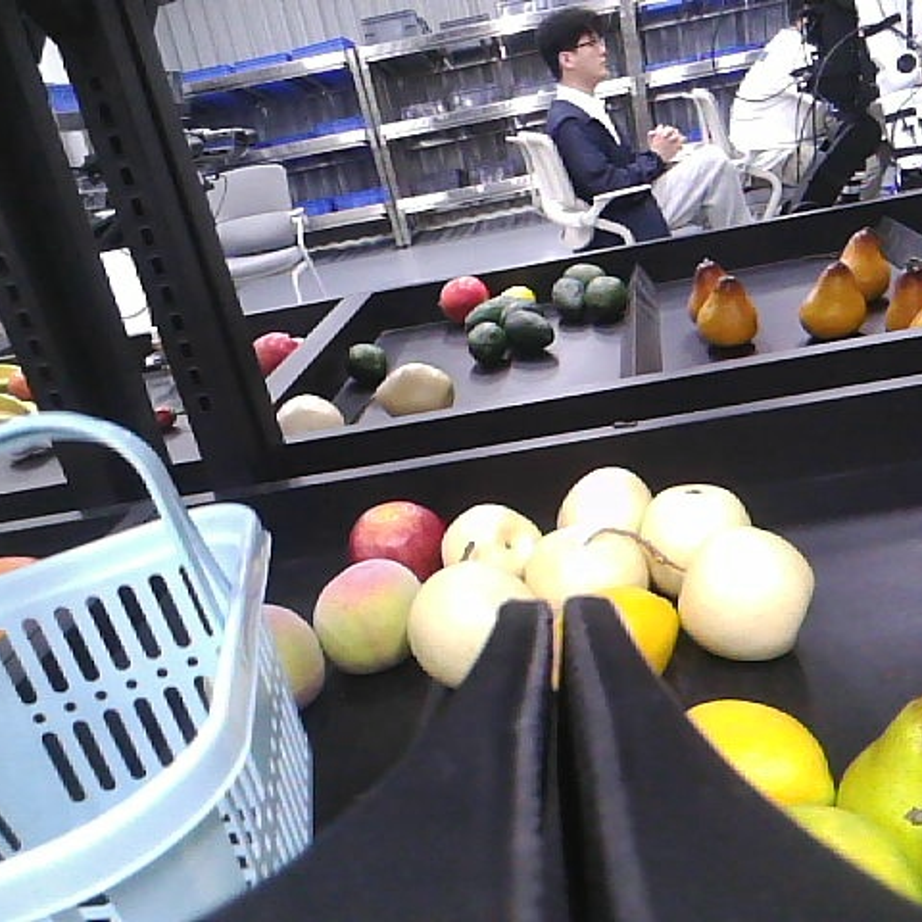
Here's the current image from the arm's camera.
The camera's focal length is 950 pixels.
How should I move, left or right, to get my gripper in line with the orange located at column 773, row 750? right
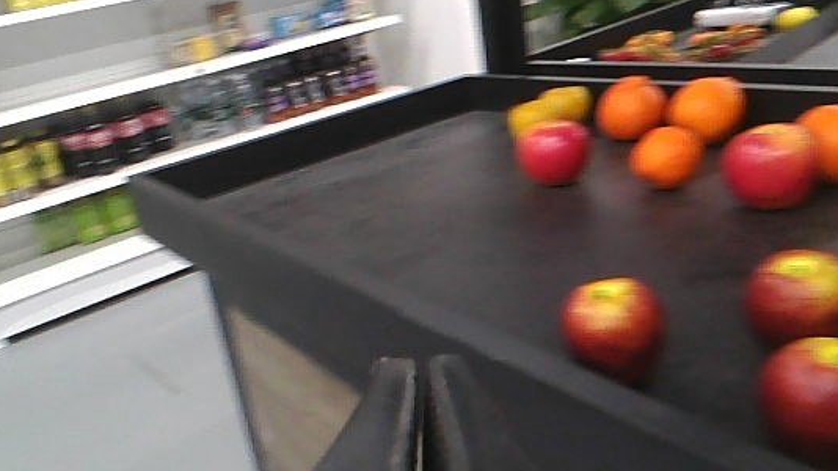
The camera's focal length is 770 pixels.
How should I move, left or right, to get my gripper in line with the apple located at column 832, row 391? right
